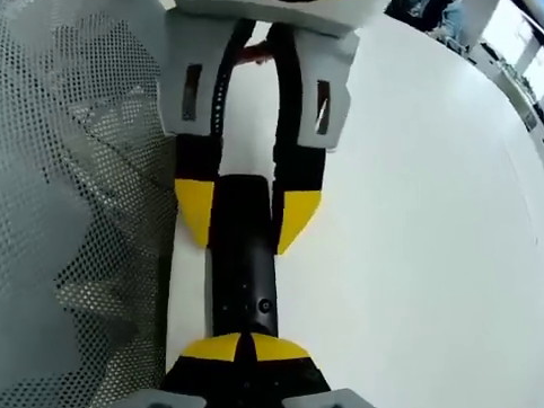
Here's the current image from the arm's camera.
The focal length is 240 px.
The remote at (242, 266) is at a depth of 13.0cm.
The surface at (349, 312) appears at a camera distance of 14.1cm.
Looking through the camera, the surface at (238, 30) is about 8.6cm away.
The distance from the camera to the surface at (391, 361) is 12.9cm.
Checking the surface at (233, 106) against the surface at (369, 97), the one with less depth is the surface at (233, 106).
In the real scene, the surface at (369, 97) and the remote at (242, 266) are separated by 23.4cm, point to point.
